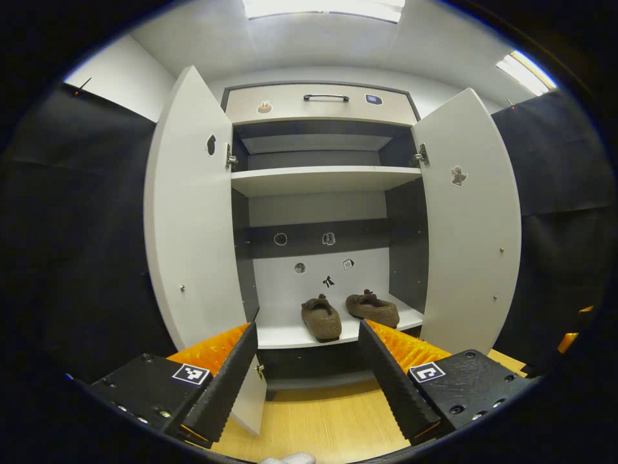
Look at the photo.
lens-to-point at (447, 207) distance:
38.3 cm
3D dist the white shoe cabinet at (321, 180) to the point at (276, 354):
66.7 cm
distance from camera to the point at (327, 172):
44.1 cm
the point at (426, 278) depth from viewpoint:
49.2 cm
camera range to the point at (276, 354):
60.8 cm
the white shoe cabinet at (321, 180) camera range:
51.7 cm
